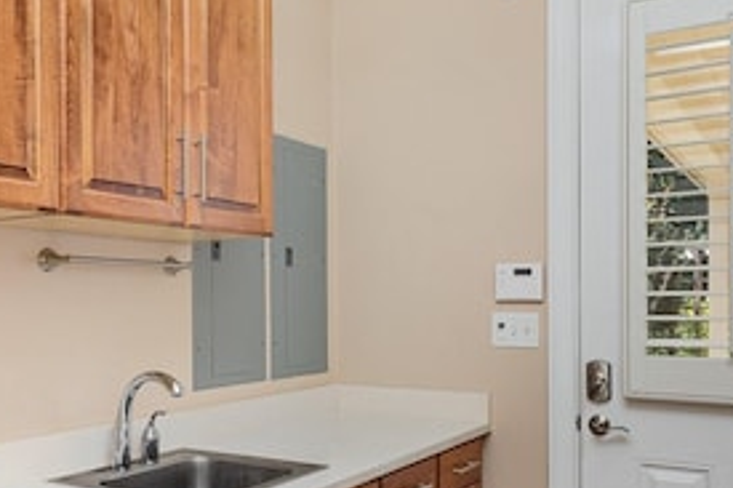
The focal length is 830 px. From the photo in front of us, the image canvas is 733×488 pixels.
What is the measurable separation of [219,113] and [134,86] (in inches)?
11.6

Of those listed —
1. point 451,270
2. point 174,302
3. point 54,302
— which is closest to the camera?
point 54,302

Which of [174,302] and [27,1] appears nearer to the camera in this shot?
[27,1]

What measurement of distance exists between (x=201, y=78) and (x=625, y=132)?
4.31 feet

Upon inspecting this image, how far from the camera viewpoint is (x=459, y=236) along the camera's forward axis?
2.86 metres

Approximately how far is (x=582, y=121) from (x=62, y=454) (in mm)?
1810

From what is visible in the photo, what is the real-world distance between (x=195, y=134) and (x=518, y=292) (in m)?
1.25

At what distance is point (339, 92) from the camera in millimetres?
3131

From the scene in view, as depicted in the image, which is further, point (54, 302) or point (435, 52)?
point (435, 52)

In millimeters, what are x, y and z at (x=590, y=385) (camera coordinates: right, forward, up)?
(680, 2593, -439)

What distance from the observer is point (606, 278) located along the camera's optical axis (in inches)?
102

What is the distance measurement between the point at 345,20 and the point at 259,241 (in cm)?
96

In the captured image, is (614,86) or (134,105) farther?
(614,86)

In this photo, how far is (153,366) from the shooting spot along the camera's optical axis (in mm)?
2289

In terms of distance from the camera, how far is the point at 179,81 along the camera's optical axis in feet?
6.28

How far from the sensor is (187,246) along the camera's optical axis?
242cm

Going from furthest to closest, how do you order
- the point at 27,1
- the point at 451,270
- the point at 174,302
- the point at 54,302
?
the point at 451,270 > the point at 174,302 > the point at 54,302 > the point at 27,1

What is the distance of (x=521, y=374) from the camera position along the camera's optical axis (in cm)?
272

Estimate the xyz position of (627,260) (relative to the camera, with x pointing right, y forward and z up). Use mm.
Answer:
(771, 2547, -53)

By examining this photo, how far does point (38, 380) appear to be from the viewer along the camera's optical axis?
1937 mm

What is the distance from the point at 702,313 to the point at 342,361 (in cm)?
124

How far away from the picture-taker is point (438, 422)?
2.76 metres

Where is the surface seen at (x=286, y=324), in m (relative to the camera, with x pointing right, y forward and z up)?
(-0.28, 2.82, -0.28)
